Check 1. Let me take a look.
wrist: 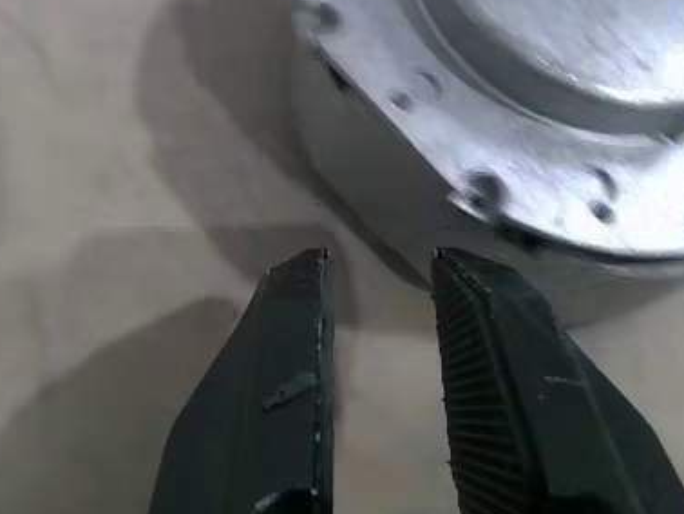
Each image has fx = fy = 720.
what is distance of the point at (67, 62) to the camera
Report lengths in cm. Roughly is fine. 13
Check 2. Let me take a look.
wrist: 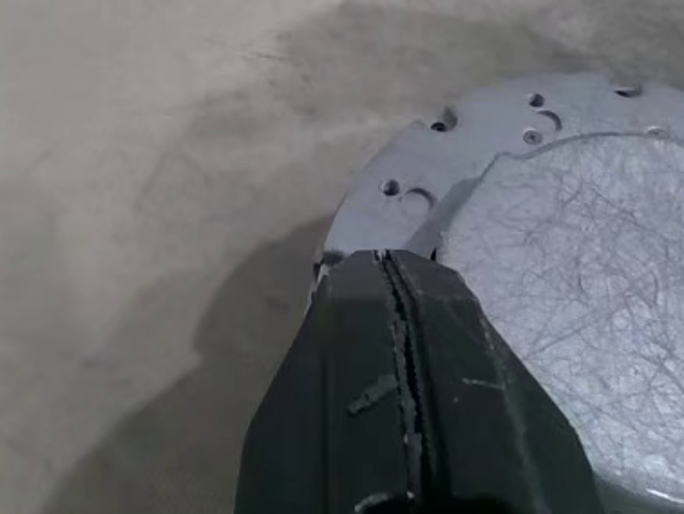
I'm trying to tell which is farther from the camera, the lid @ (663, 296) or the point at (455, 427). lid @ (663, 296)
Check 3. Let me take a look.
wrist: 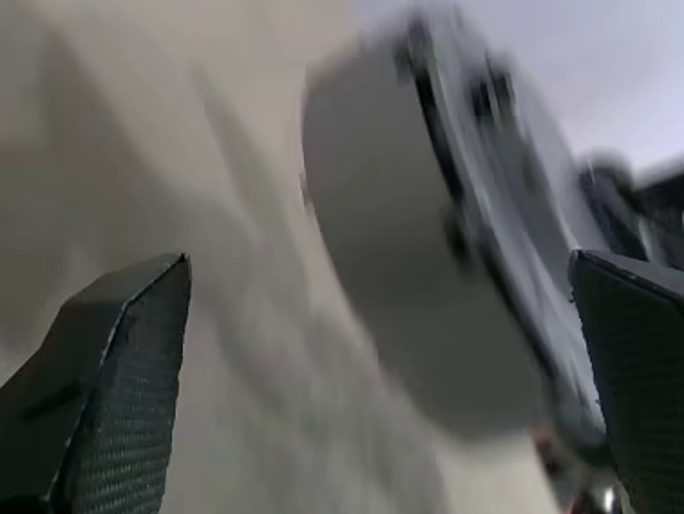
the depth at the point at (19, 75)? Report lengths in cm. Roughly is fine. 18
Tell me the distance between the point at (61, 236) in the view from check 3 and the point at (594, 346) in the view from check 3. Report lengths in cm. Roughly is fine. 12
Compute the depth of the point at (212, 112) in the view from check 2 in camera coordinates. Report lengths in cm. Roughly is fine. 17
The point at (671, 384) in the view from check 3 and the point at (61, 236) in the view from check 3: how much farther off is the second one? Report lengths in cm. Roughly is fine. 9
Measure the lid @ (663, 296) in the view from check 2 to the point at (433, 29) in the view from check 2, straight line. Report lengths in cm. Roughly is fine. 12
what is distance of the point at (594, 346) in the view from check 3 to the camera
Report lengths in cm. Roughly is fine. 10
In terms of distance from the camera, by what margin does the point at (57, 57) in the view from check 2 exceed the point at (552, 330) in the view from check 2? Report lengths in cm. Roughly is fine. 8
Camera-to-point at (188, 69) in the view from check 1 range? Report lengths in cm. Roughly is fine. 13
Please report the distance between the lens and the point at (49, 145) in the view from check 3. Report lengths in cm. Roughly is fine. 18
